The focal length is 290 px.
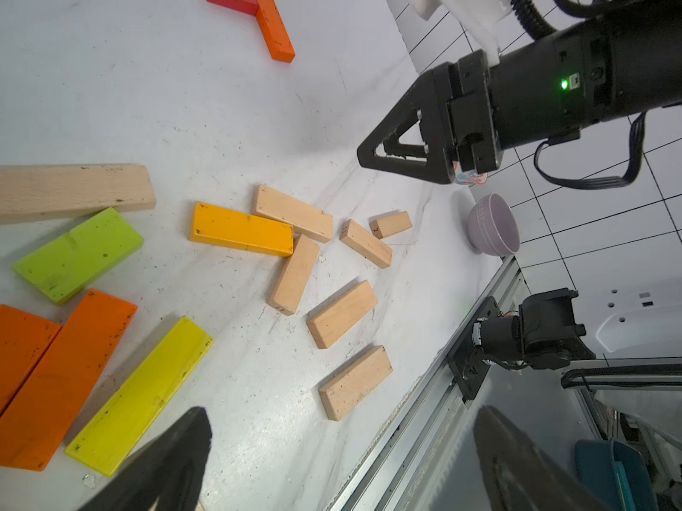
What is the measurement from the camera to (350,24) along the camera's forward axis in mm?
504

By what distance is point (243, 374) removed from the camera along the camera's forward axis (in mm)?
235

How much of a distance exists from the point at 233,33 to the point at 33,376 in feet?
1.151

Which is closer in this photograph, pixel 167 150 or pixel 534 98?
pixel 534 98

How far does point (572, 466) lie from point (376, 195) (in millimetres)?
640

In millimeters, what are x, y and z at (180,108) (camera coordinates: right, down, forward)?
(-147, -126, 262)

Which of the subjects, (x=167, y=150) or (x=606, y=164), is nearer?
(x=167, y=150)

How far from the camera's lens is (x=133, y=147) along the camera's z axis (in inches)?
8.94

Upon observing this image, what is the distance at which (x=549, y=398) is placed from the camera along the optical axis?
1.945ft

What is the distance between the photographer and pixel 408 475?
12.43 inches

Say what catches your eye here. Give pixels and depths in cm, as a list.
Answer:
- long natural-wood block (60,193): 18.1 cm
- yellow rectangular wooden block (142,394): 17.9 cm
- lime-green rectangular wooden block (78,255): 17.8 cm
- lilac round bowl (492,225): 50.7 cm

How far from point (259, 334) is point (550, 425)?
24.34 inches

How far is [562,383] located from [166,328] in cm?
80.1

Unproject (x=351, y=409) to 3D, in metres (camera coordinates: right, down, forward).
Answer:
(0.010, 0.139, 0.276)

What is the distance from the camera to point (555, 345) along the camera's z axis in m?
0.375

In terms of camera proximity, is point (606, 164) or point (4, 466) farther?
point (606, 164)

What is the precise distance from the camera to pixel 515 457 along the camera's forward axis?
0.241ft

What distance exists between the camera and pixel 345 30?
488mm
